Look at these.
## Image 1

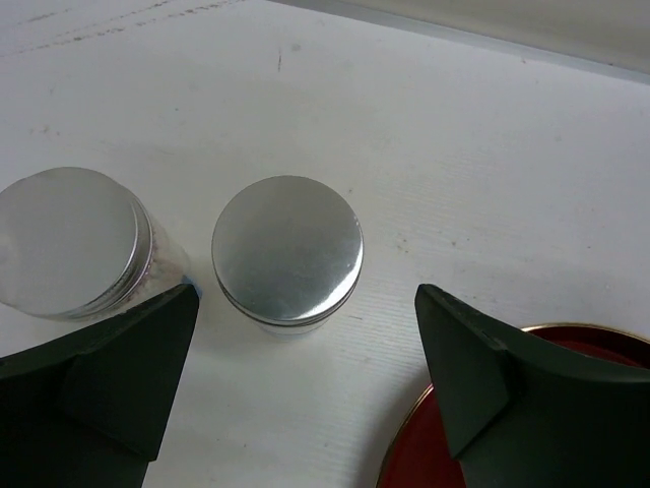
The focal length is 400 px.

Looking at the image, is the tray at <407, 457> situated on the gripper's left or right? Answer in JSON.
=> {"value": "right"}
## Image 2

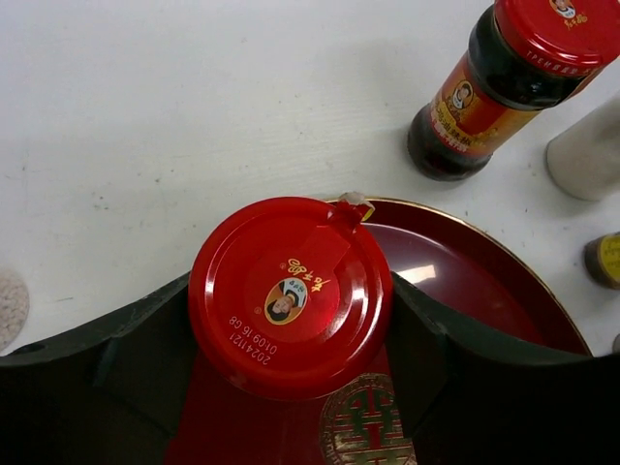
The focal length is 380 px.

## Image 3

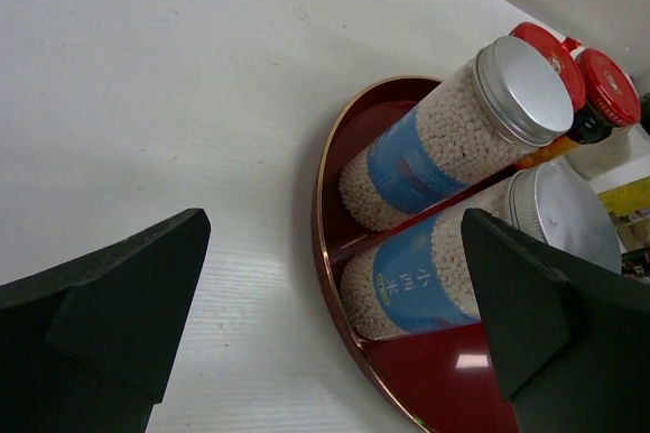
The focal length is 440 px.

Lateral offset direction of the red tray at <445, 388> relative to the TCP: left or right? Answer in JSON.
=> {"value": "right"}
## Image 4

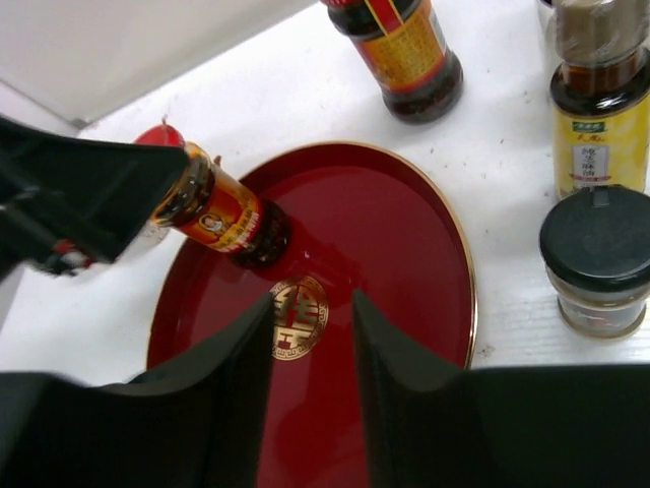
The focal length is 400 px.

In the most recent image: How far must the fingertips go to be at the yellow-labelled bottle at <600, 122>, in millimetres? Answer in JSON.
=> {"value_mm": 139}
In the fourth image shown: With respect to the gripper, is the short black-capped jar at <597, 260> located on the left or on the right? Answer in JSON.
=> {"value": "right"}
